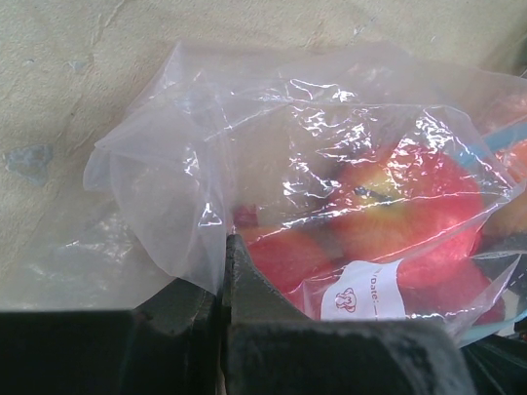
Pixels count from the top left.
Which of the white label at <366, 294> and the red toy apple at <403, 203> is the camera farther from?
The red toy apple, by depth.
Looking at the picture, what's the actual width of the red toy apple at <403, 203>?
The red toy apple at <403, 203>: about 9.1 centimeters.
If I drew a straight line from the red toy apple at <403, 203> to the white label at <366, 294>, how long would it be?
My estimate is 6.2 centimeters.
